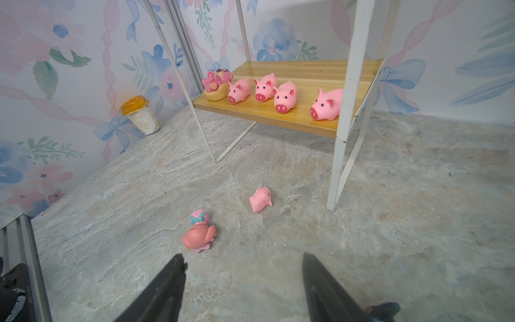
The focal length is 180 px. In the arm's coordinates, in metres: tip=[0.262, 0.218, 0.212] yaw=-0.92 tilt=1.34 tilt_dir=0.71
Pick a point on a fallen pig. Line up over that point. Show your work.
Fallen pig: pixel (260, 199)
Where the gripper would land: below the picture
Offset right in the picture ~ -0.012 m
Offset up in the picture ~ 0.170 m
Picture right, in the arm's axes = (cos(yaw), sin(yaw)) = (cos(-0.92), sin(-0.92)) = (0.606, -0.796)
Picture up, in the arm's axes = (-sin(yaw), cos(yaw)) = (0.796, 0.606)
Move = offset right * picture right + offset up * picture up = -0.012 * (0.606, -0.796) + 0.170 * (0.796, 0.606) = (0.128, 0.113) m
New position = tip + move = (0.262, 0.218) + (0.128, 0.113) = (0.390, 0.331) m
Distance to move = sqrt(0.128**2 + 0.113**2) = 0.171 m
Lined up to begin with (within 0.02 m)? 0.171 >= 0.02, so no
